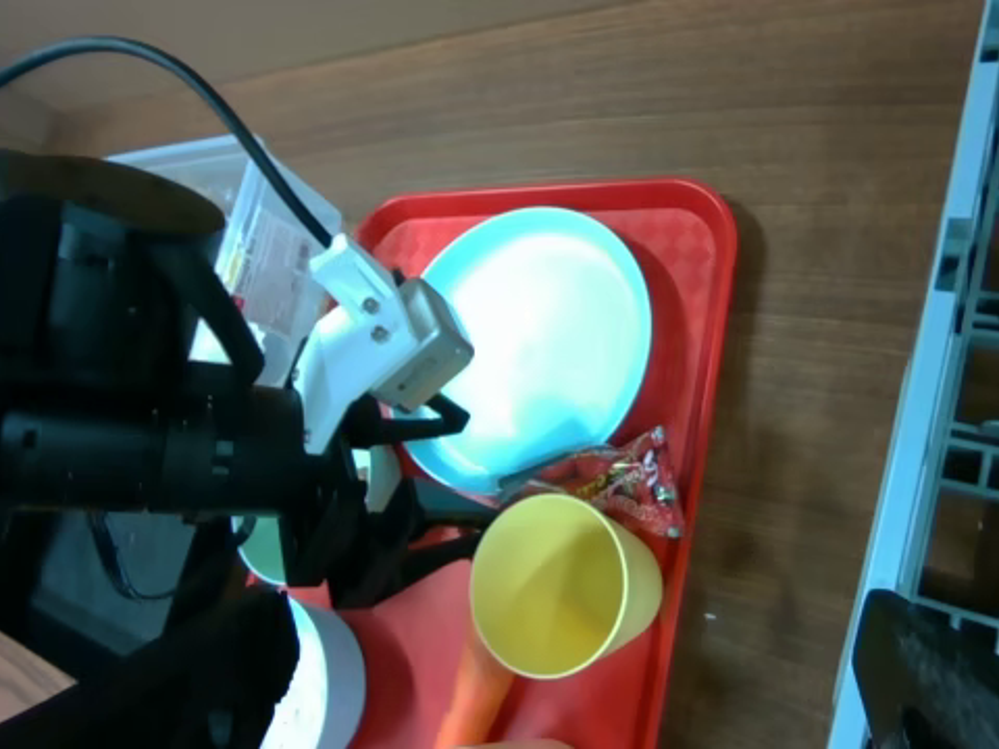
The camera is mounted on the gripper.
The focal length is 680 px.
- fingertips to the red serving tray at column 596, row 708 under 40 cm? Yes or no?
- yes
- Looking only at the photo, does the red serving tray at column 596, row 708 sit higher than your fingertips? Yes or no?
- no
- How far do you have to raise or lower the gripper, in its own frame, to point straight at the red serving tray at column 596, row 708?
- 23.1 cm down
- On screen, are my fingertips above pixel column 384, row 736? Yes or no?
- yes
